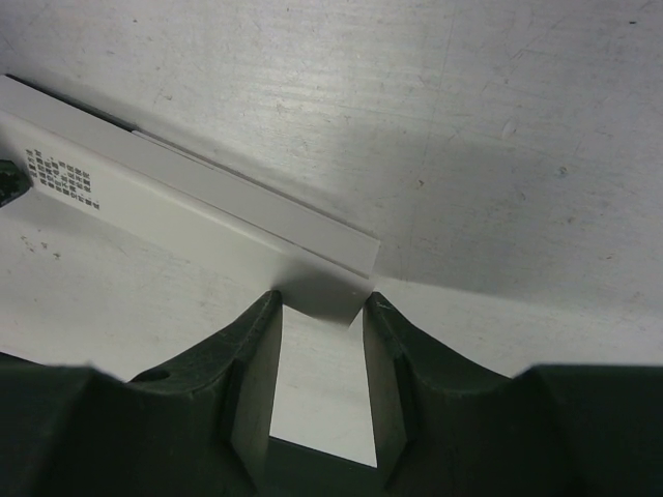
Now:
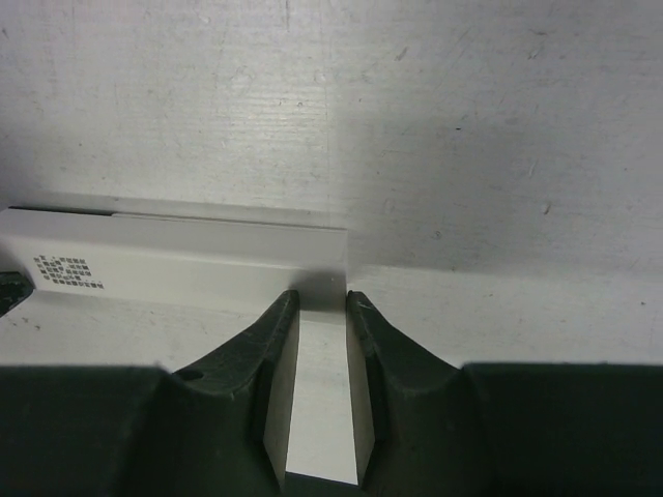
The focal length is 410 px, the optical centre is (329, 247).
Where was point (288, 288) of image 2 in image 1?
moved
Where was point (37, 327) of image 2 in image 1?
[56, 253]
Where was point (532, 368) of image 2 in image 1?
on the gripper
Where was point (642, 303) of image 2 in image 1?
out of view
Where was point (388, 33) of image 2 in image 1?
out of view
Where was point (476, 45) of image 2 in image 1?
out of view
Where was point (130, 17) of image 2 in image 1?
out of view
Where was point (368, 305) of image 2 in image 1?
on the gripper
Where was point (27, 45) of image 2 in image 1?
out of view
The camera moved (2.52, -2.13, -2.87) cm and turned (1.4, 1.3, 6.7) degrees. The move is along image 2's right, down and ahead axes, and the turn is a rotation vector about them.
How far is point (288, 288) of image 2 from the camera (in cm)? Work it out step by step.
In image 1: it moved, so can't triangulate
Estimated depth ≈ 14.6 cm
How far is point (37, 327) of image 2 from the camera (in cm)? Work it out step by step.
In image 1: (56, 253)
Lens distortion: small
With the camera's turn undone = (56, 253) rotated by (-1.4, -1.3, -6.7) degrees = (45, 296)
Parallax in y = 296 - 327 = -31 px
Pixels from centre = 296 - 247 = 49 px
Depth = (focal length × move down - pixels from centre × move ahead) / parallax = (410 × (-2.13) - 49 × (-2.87)) / (-31) = (-873.3 - (-140.63)) / (-31) = -732.67 / (-31) = 23.6 cm
